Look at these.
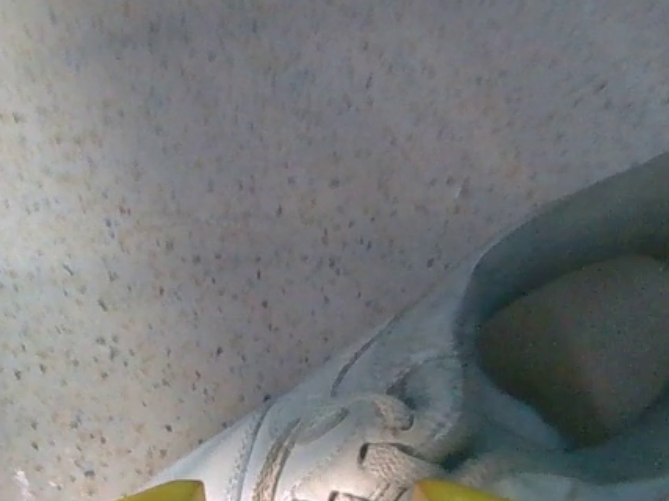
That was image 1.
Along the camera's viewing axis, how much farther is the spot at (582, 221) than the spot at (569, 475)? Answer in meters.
by 0.040 m

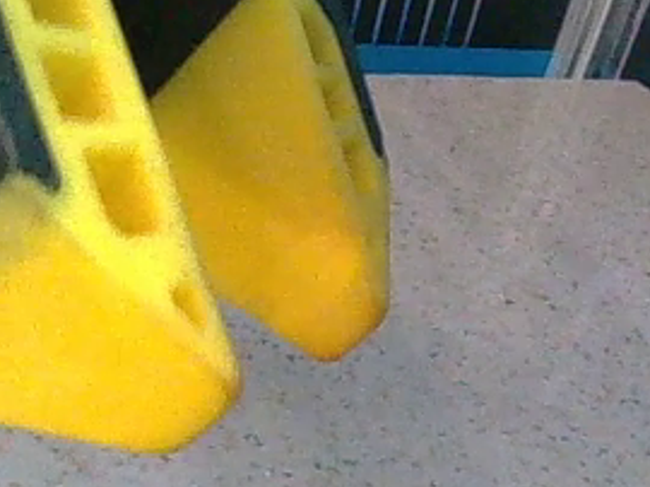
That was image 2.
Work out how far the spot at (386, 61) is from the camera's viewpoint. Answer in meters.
I'd say 0.643 m.

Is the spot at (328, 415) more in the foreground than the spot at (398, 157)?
yes

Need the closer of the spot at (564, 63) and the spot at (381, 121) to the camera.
Looks like the spot at (381, 121).

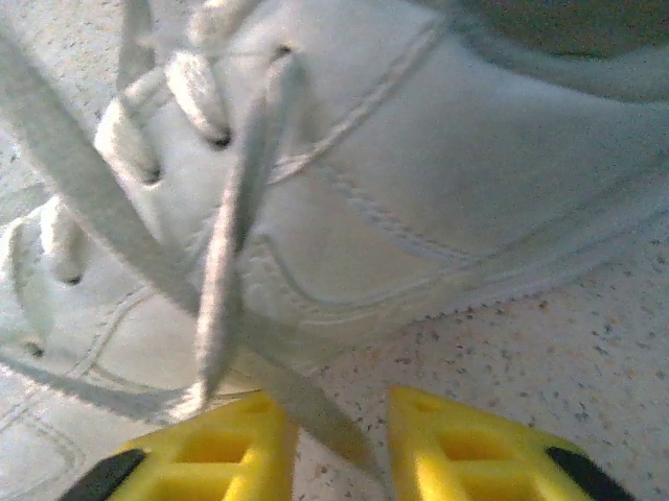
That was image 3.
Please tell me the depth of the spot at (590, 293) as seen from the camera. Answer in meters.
It's 0.140 m away.

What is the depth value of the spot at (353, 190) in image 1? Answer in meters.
0.268 m.

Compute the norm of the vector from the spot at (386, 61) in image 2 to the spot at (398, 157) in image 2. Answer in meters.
0.161 m or so.

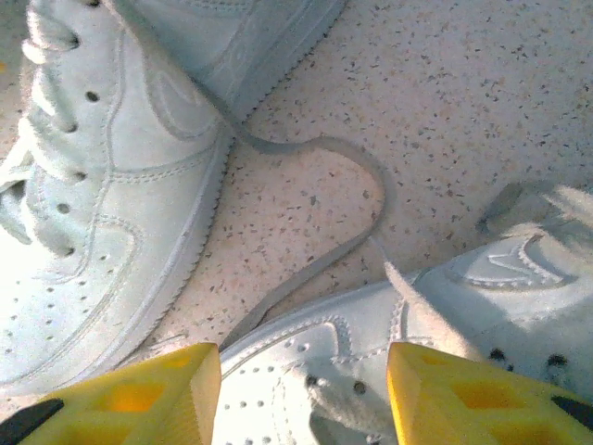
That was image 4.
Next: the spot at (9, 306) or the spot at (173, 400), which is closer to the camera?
The spot at (173, 400) is the nearer one.

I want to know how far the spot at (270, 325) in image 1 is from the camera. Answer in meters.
The spot at (270, 325) in image 1 sits about 0.247 m away.

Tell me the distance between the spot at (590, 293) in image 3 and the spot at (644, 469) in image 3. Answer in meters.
Around 0.054 m.

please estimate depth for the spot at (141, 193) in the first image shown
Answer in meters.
0.272 m or so.

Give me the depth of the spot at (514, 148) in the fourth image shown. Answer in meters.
Roughly 0.176 m.

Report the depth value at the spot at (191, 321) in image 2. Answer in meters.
0.107 m from the camera.

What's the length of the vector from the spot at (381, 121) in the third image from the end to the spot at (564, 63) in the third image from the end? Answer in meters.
It's about 0.229 m.

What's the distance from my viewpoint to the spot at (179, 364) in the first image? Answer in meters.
Its depth is about 0.242 m.

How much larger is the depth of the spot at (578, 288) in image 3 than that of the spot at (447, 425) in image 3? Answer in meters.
About 0.069 m further away.

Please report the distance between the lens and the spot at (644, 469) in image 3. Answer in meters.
Somewhere near 0.118 m.

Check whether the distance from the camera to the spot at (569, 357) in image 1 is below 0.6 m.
yes

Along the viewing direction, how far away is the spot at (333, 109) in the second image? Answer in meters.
0.165 m, roughly.

